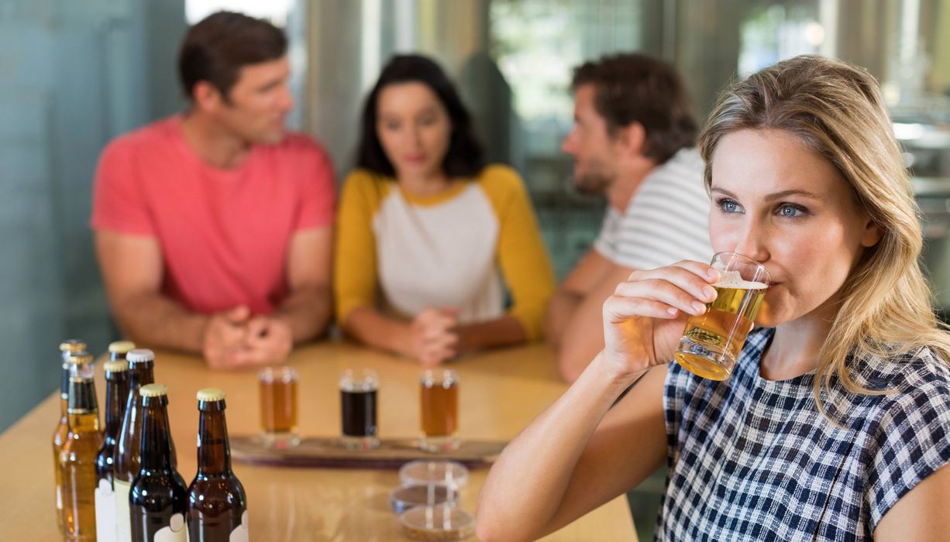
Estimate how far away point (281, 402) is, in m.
1.756
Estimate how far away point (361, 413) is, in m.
1.739
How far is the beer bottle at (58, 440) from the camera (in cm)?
137.3
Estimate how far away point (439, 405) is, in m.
1.749
